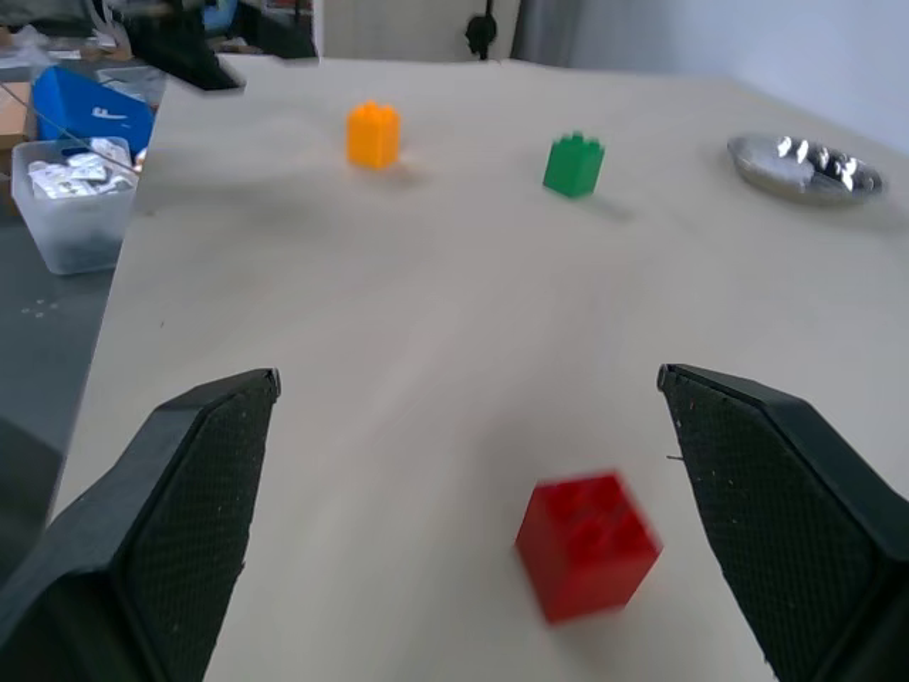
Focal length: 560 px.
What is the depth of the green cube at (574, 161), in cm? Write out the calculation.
True span ≈ 4.6 cm
Opposite edges: (565, 195), (582, 137)
Span in pixels = √((582 − 565)² + (195 − 137)²) = 60 px
Depth = focal length × true span ÷ span in pixels = 560 × 4.6 ÷ 60 = 42.9 cm
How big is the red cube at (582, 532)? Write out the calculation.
True span ≈ 4.6 cm
Opposite edges: (562, 482), (613, 607)
Span in pixels = √((613 − 562)² + (607 − 482)²) = 135 px
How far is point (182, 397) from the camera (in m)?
0.079
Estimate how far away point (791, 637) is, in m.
0.067
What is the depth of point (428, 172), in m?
0.458
